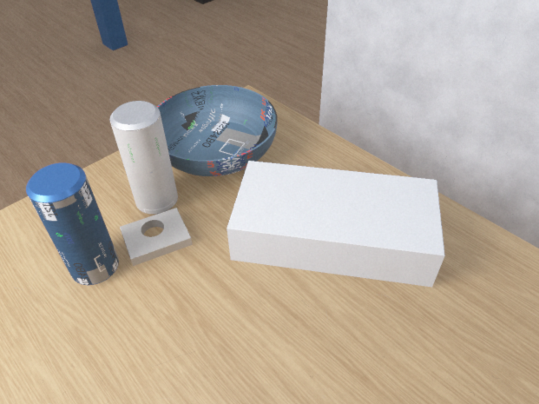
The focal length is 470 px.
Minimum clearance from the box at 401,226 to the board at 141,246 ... 2 inches
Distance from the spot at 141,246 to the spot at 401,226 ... 11 inches
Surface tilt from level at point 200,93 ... 84°
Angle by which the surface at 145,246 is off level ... 0°
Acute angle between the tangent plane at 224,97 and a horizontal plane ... 73°
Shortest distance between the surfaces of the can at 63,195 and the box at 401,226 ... 5 inches
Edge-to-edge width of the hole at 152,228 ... 1 inch
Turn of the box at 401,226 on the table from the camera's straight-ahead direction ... 79°
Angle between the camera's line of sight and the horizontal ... 45°
